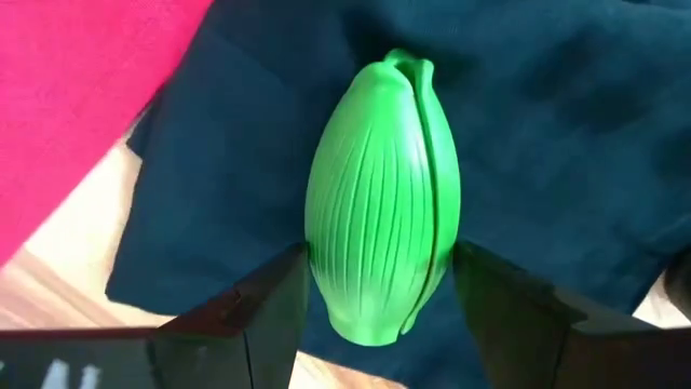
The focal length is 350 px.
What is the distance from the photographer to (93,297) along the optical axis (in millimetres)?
150

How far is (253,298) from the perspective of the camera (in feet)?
0.223

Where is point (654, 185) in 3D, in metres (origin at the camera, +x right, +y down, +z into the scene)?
(0.112, -0.004, 0.128)

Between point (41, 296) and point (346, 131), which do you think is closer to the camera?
point (346, 131)

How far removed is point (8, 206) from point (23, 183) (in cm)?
1.2

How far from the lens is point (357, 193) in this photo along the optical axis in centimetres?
9.2

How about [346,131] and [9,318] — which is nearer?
[346,131]

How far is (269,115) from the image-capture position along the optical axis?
0.110 metres

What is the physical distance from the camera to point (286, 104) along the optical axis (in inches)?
4.28

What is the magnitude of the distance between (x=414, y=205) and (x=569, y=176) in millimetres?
75

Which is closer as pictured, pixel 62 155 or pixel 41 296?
pixel 62 155

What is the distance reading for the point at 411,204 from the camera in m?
0.091

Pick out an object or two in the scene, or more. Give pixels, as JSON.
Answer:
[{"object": "dark navy cloth", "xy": [563, 129]}]

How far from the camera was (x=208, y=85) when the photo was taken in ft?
0.348

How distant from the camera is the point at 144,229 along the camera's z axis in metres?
0.133

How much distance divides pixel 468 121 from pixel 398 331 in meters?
0.074

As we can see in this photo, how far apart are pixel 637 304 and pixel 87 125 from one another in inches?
9.69

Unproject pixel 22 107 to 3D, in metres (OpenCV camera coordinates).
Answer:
(-0.108, -0.029, 0.114)
